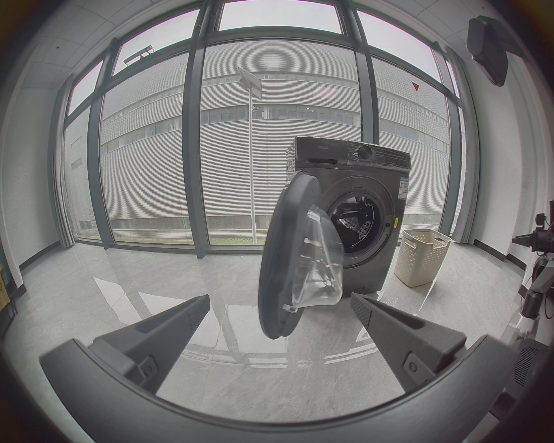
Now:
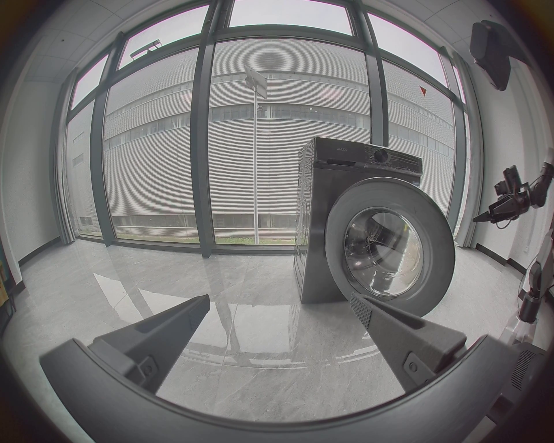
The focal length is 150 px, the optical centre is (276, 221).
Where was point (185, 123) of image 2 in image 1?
[177, 126]
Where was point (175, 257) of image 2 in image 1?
[170, 258]
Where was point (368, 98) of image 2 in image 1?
[358, 96]
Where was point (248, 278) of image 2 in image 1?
[240, 277]
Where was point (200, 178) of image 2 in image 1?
[192, 181]
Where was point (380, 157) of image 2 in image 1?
[364, 154]
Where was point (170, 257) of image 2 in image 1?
[166, 259]
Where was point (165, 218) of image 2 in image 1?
[161, 220]
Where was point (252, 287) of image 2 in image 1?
[243, 286]
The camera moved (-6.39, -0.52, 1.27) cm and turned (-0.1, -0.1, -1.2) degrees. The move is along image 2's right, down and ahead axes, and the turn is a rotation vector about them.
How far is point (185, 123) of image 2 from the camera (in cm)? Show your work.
In image 1: (177, 126)
Lens distortion: too large to triangulate
Depth by eye ≈ 99.9 cm
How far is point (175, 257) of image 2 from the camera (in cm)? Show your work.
In image 1: (170, 258)
Lens distortion: too large to triangulate
Depth by eye ≈ 120.7 cm
